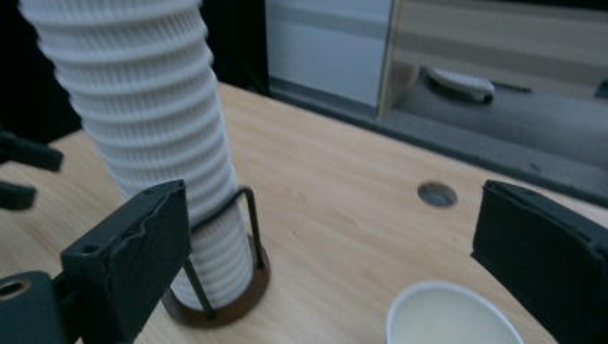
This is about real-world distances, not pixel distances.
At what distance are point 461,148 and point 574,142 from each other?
1.809 feet

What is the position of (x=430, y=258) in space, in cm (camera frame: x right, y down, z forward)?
(13.5, 9.2, 32.8)

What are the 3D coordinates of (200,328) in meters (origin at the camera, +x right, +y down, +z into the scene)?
(-0.092, 0.140, 0.276)

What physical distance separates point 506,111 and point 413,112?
511 mm

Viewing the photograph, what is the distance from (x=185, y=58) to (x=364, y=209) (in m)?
0.281

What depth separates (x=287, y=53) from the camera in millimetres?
1730

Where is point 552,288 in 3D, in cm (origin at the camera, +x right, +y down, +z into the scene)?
(5.4, 2.6, 6.7)

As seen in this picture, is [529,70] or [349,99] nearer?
[529,70]

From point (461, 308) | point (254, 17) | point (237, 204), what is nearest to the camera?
point (461, 308)

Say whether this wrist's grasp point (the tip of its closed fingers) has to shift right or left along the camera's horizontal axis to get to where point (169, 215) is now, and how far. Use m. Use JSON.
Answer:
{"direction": "left", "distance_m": 0.041}

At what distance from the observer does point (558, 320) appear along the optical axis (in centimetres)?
6.7

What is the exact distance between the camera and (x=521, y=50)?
120.2 cm

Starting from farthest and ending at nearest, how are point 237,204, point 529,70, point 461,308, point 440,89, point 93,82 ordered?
point 440,89, point 529,70, point 237,204, point 461,308, point 93,82

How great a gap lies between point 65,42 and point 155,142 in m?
0.059

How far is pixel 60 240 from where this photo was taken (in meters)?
0.353

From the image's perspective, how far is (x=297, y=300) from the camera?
0.296m

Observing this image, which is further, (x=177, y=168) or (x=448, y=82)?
(x=448, y=82)

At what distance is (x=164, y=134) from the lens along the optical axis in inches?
6.65

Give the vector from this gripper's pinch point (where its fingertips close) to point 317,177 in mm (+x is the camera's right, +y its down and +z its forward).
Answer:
(11, 1, 319)

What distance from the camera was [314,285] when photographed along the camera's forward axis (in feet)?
1.007

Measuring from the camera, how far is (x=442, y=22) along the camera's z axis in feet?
4.226

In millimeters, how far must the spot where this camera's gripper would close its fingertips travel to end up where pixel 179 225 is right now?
53

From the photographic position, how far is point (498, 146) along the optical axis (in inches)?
57.19

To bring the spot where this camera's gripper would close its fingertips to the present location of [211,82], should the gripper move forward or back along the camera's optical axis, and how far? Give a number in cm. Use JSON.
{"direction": "forward", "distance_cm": 6.8}

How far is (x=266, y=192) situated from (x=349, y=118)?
134.3 cm

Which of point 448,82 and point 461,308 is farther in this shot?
point 448,82

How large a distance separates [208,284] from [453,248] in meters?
0.255
